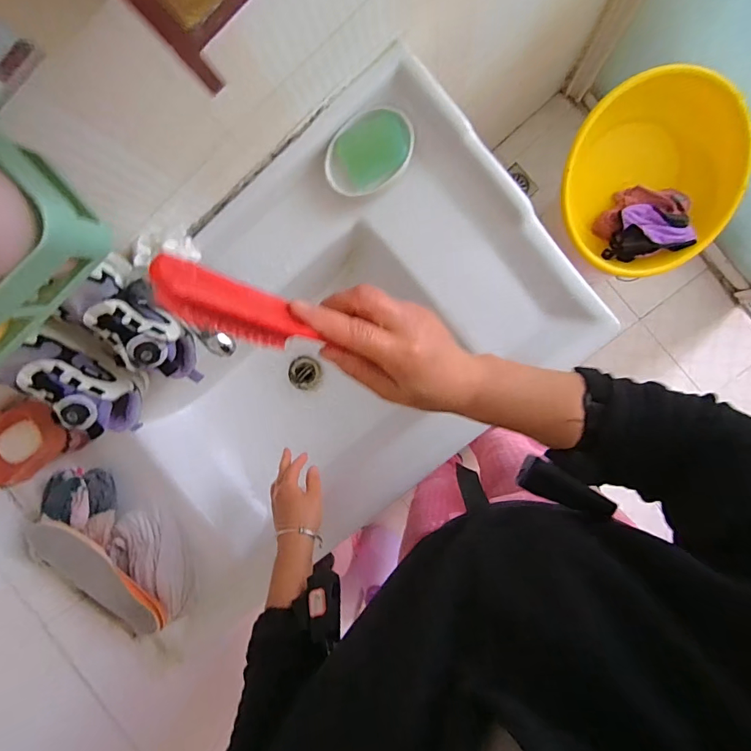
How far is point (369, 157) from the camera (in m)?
0.55
